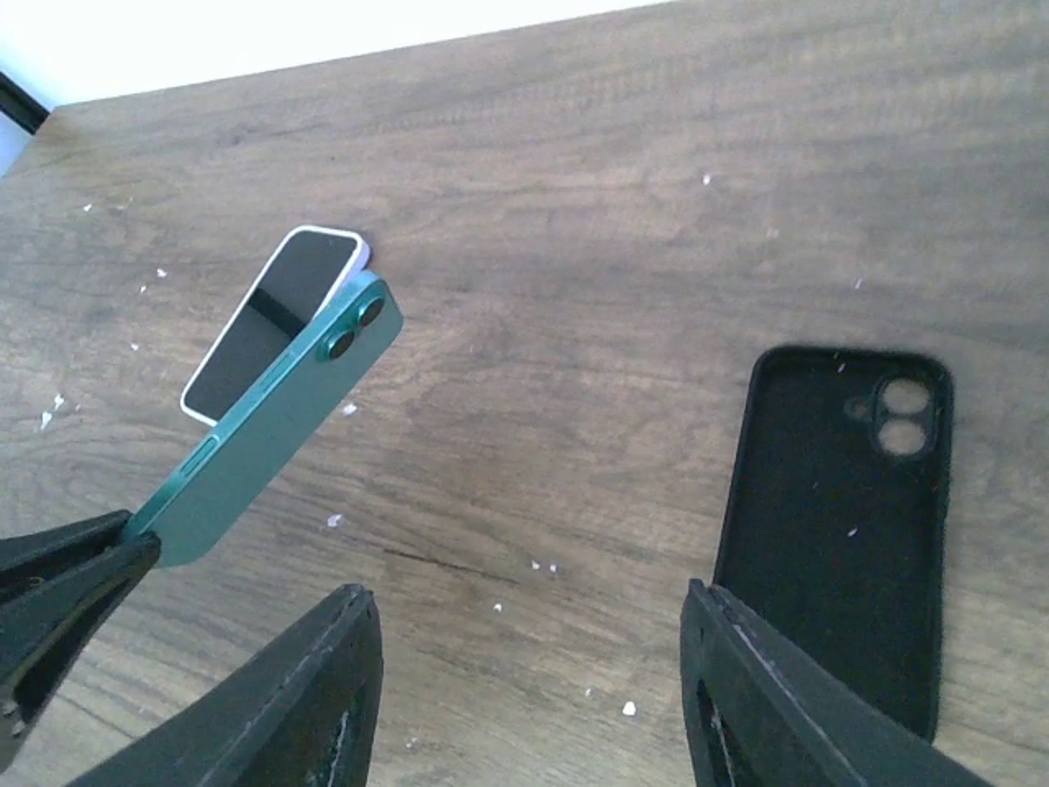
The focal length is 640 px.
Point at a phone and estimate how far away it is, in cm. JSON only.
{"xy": [312, 263], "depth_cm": 42.7}
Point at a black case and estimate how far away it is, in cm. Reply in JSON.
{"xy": [831, 536], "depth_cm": 24.5}
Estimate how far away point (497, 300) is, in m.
0.37
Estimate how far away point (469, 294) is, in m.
0.38
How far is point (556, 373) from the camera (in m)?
0.33
